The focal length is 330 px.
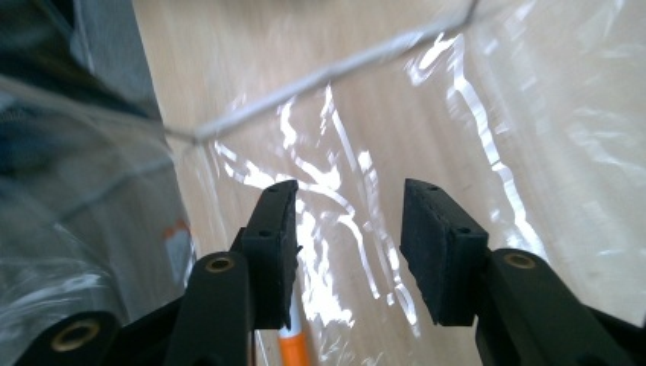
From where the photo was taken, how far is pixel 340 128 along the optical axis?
0.708ft

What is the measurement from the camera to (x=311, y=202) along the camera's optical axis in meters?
0.216

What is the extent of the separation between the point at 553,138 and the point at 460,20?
0.090 m

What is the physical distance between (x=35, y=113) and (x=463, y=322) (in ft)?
1.211

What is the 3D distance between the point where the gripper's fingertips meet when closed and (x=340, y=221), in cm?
10.2

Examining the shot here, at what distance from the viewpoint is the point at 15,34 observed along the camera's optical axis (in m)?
0.263

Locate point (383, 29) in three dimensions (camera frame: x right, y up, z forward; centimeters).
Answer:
(4.0, 10.0, 21.6)

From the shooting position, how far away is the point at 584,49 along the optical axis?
0.630 feet

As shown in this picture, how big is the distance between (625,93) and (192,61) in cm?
27.3

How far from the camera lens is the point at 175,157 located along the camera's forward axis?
0.237 metres

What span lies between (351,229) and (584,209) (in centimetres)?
13.4

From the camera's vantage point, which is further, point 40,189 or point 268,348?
point 40,189

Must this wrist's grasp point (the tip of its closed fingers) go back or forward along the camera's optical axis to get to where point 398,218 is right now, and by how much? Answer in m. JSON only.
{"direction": "forward", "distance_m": 0.093}

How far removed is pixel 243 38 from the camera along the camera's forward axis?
0.232 meters

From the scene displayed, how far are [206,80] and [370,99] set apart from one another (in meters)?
0.118

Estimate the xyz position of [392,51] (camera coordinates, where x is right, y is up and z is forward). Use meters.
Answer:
(0.045, 0.084, 0.210)

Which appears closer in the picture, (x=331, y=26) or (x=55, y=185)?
(x=331, y=26)

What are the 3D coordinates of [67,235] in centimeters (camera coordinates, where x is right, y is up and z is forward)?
(-18.9, -3.9, 24.4)

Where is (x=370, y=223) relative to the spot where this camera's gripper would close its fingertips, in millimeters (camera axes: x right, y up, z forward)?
(22, -19, 96)

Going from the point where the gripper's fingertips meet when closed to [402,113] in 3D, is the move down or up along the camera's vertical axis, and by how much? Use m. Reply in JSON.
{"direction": "up", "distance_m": 0.050}

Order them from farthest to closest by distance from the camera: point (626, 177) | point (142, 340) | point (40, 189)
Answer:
point (40, 189) → point (626, 177) → point (142, 340)

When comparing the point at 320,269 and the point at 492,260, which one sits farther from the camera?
the point at 320,269

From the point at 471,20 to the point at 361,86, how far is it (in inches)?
3.05

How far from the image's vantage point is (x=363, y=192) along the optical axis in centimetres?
21.1

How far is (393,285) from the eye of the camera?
0.204 m

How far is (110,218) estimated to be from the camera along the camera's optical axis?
26.7 cm

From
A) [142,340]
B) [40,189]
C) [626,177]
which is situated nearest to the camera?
[142,340]
